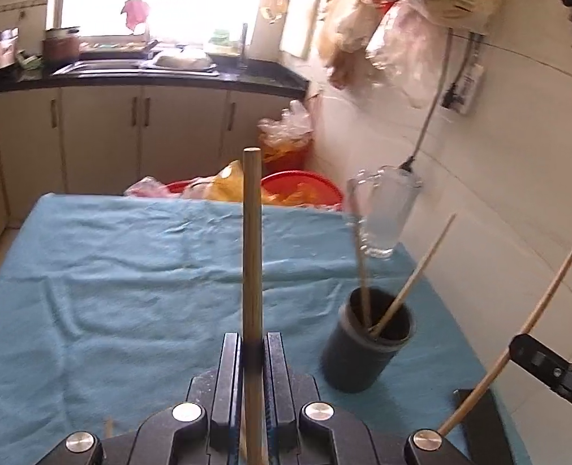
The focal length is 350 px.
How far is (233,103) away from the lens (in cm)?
141.0

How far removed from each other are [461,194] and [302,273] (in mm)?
397

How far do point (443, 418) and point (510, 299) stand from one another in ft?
0.955

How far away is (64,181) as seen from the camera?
4.503ft

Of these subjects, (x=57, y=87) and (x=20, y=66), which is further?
(x=20, y=66)

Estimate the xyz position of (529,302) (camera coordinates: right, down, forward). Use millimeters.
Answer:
(425, 111, 486)

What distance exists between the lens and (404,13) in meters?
0.630

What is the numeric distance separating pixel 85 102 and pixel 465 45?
4.509ft

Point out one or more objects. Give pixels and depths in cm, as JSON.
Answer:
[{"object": "blue-clothed counter", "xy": [98, 272], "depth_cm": 42.1}]

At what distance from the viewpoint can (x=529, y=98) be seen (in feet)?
1.569

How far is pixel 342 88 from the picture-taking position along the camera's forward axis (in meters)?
1.108

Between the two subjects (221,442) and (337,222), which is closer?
(221,442)

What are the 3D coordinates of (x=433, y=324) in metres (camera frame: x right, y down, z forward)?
(0.235, 0.140, 0.502)

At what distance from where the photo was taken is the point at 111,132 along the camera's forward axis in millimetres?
1325

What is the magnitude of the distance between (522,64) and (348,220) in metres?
0.481

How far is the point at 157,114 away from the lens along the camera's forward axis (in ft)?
4.417

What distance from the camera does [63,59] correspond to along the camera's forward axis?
4.364 feet

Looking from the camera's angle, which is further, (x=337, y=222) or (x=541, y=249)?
(x=337, y=222)
